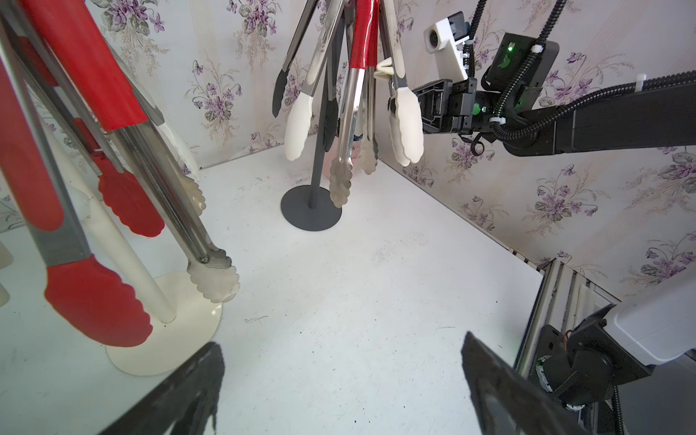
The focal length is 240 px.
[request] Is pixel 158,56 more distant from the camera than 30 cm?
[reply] yes
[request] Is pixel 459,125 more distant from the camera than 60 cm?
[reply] no
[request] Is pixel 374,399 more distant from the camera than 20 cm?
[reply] yes
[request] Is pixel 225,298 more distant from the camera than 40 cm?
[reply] no
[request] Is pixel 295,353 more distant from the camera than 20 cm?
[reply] yes
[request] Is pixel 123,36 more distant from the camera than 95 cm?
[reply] no
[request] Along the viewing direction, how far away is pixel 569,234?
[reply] Seen from the camera, pixel 569,234 lies at a depth of 58.2 cm.
